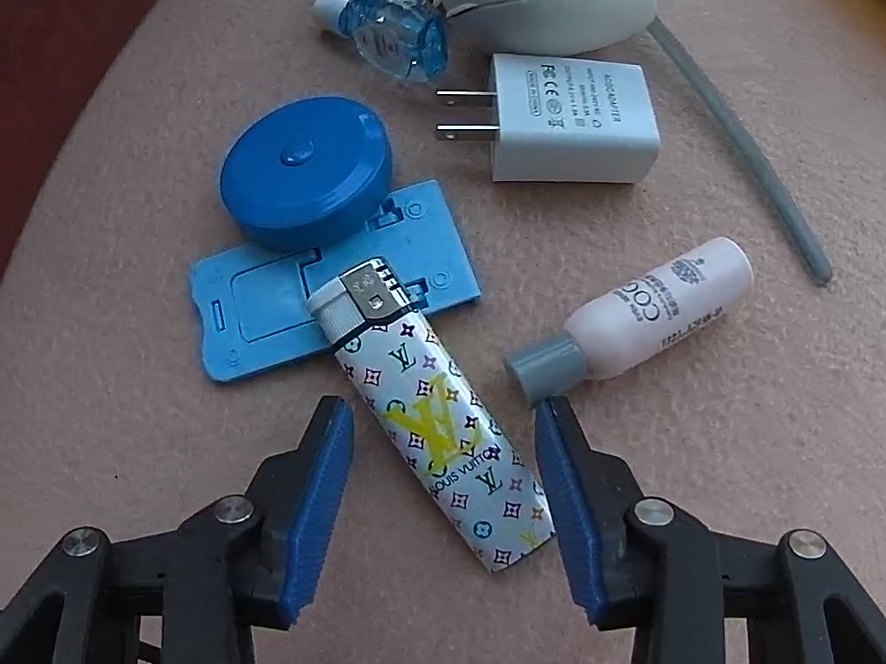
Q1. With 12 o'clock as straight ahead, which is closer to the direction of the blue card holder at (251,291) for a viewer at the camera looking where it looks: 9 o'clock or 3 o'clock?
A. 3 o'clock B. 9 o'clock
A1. B

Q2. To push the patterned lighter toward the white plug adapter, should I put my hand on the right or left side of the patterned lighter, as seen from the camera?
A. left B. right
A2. A

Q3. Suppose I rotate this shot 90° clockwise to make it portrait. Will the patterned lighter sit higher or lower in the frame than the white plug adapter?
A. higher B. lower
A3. A

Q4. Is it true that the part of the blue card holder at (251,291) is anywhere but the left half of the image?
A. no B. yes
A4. A

